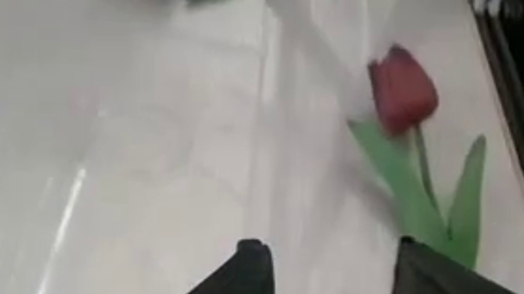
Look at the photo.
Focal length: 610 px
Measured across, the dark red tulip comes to three centimetres.
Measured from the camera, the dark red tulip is thirty-three centimetres away.
